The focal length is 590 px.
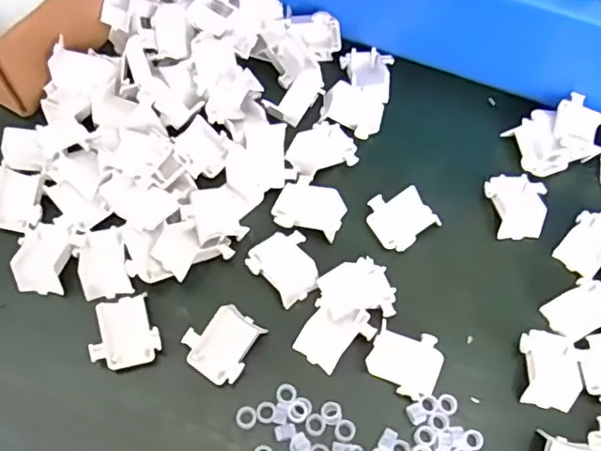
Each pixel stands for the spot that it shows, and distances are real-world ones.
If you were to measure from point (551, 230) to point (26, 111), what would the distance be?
0.919 ft

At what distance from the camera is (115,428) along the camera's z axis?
0.801 feet

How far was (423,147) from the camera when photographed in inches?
12.52

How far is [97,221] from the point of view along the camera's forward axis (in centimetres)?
28.5

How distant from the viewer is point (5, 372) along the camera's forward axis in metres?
0.255

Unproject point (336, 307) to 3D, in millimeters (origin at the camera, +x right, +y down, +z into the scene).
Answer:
(17, 38, 267)

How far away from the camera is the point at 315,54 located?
13.38 inches

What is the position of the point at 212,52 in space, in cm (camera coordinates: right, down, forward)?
(-4.4, -8.6, 29.5)

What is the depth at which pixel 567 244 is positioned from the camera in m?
0.295

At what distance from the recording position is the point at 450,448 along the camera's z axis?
0.801ft

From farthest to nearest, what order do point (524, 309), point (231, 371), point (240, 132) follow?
point (240, 132)
point (524, 309)
point (231, 371)

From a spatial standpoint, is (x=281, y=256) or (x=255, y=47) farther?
(x=255, y=47)

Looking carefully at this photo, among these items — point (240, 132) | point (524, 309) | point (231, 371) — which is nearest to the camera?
point (231, 371)

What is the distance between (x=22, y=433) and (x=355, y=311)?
0.152m

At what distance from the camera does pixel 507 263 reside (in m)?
0.291

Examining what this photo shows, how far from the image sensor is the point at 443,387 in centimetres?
25.8

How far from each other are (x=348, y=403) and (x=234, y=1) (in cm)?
21.2

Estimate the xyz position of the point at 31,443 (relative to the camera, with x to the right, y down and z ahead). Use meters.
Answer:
(-0.113, 0.091, 0.241)

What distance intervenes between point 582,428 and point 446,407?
61 mm

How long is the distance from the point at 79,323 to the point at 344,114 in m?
0.170

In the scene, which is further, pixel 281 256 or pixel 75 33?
pixel 75 33

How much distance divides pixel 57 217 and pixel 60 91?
0.245 ft
